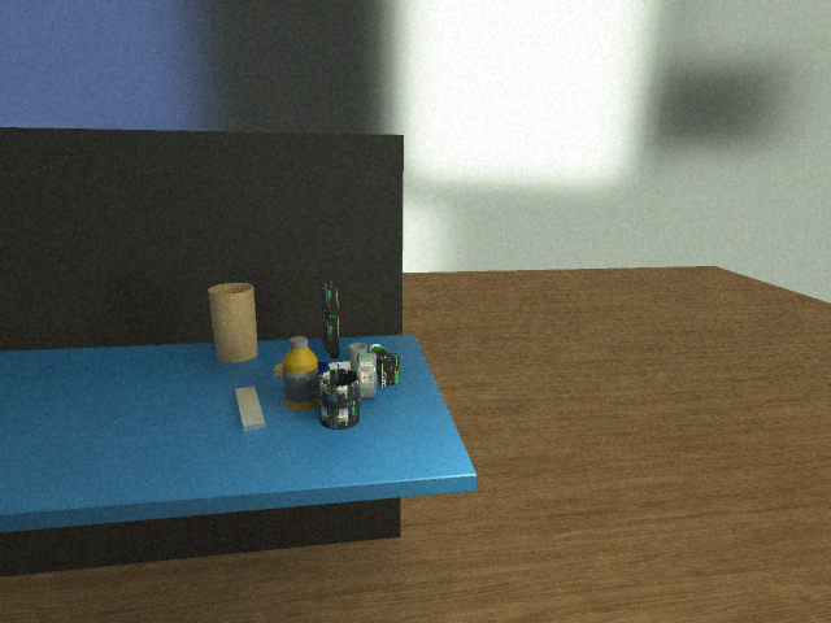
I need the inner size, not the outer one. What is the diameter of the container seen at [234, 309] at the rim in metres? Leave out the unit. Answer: 0.08
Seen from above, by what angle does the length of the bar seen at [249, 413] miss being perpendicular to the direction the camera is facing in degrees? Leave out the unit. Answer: 67
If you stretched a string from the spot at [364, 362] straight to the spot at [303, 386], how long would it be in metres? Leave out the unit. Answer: 0.11
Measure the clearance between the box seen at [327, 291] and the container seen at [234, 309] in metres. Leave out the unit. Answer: 0.15
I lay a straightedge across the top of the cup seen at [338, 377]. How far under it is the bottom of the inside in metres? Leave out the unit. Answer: 0.07
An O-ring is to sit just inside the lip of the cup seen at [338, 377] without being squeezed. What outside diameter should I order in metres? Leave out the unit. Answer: 0.06
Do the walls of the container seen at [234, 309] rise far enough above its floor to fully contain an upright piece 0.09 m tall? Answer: Yes.
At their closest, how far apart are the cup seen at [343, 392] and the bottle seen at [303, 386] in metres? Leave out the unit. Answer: 0.03
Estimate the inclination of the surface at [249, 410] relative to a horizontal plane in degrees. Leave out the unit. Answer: 0
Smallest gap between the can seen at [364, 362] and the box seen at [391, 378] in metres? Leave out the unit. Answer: 0.01
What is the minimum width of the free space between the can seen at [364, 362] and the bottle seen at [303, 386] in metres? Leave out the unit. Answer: 0.07
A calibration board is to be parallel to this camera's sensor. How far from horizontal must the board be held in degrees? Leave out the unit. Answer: 72
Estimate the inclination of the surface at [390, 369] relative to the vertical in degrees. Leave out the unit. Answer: 0
